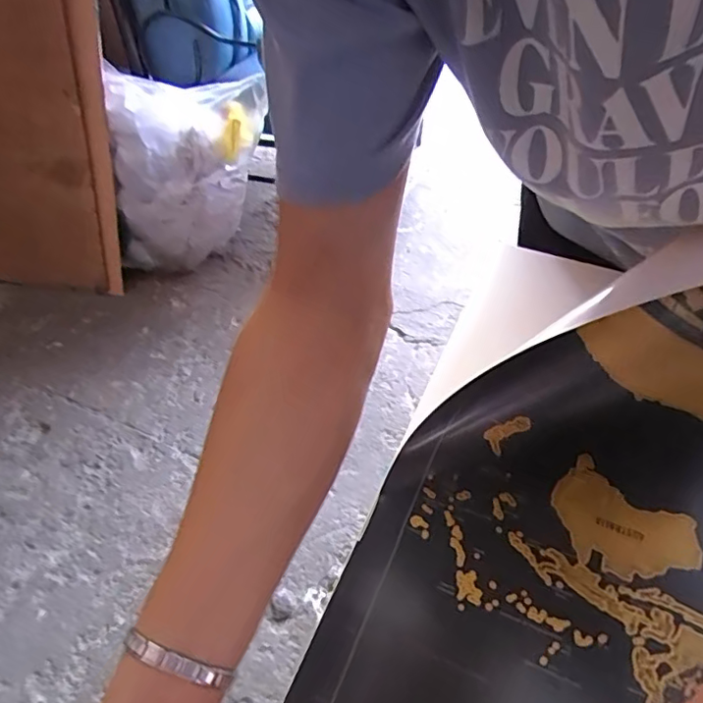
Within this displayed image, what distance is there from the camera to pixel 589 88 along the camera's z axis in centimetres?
23.6

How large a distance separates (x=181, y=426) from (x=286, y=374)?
3.333 feet

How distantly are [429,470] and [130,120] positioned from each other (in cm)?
143.4

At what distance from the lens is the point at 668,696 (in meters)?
0.290

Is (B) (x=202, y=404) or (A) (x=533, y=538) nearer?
(A) (x=533, y=538)

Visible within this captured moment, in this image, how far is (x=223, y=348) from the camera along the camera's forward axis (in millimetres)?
1418

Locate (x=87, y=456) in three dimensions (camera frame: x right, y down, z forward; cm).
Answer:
(-60.6, 24.1, 127.1)

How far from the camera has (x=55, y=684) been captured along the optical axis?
3.084 feet

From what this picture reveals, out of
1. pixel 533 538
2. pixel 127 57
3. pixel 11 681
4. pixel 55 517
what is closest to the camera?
pixel 533 538

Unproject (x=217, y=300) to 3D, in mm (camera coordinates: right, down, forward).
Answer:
(-395, -149, 1627)

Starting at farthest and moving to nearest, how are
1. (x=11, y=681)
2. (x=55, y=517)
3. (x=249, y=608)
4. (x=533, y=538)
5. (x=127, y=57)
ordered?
1. (x=127, y=57)
2. (x=55, y=517)
3. (x=11, y=681)
4. (x=533, y=538)
5. (x=249, y=608)

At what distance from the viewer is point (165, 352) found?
1.498 m

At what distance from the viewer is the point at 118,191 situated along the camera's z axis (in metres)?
1.539

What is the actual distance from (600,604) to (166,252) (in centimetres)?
153.0

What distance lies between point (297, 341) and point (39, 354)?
1.425 meters

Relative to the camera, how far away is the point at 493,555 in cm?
34.3

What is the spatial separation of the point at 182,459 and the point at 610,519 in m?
0.998

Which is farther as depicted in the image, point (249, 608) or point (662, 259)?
point (662, 259)

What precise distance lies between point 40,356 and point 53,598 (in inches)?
26.90

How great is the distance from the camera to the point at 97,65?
142.7cm

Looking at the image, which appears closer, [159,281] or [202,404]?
[202,404]

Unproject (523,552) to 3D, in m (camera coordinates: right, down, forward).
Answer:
(0.107, 0.125, 0.344)

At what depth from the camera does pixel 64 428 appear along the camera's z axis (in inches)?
52.12
